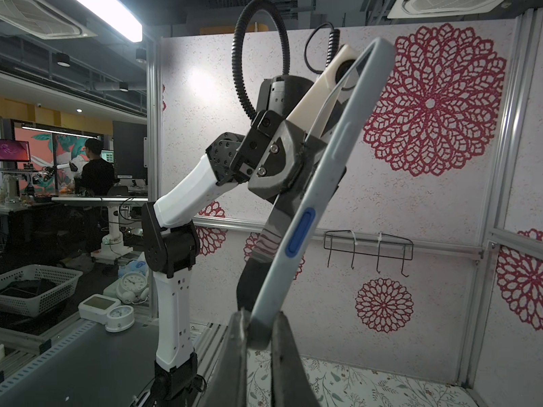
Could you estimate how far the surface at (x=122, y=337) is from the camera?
About 73.2 centimeters.
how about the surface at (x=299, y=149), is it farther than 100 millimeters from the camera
yes
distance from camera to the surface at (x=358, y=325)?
Its depth is about 76.0 centimeters.
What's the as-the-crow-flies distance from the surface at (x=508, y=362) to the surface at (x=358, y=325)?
They're about 34.5 centimeters apart.
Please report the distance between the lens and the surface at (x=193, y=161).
76.7 centimeters.
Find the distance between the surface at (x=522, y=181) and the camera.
Somewhere near 59.1 centimeters.
